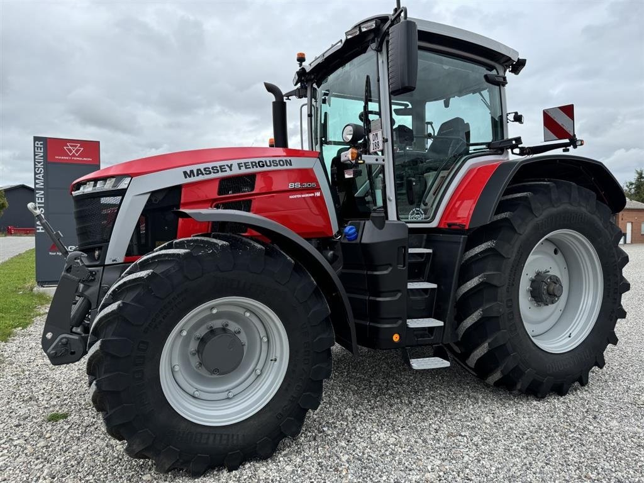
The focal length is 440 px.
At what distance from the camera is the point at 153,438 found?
222cm

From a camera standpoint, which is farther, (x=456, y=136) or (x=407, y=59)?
(x=456, y=136)

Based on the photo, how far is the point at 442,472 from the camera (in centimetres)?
237

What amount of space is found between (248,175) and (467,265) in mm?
1682

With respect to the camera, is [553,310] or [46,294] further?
[46,294]

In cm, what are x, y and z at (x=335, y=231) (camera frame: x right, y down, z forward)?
(10, -7, 320)

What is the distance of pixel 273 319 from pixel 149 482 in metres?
1.03

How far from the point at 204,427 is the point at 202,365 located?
1.08 feet

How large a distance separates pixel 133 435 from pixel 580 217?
11.2ft

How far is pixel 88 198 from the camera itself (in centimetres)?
277

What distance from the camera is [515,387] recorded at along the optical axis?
3184 mm

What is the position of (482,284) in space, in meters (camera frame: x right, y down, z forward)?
(1.12, 0.30, 3.07)

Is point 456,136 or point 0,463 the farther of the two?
point 456,136

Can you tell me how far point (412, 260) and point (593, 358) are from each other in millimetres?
1705

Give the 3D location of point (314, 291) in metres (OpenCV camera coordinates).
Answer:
(-0.04, 0.30, 2.62)

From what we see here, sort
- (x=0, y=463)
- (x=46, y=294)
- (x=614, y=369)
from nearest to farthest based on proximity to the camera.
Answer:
(x=0, y=463)
(x=614, y=369)
(x=46, y=294)

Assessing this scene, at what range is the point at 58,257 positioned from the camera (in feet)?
28.5

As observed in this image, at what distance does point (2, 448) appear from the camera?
264 cm

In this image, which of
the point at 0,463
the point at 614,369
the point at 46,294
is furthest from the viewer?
the point at 46,294

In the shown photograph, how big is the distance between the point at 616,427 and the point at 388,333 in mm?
1583

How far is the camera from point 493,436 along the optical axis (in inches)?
108

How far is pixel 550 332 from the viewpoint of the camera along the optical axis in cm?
360

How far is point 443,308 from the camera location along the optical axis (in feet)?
10.3
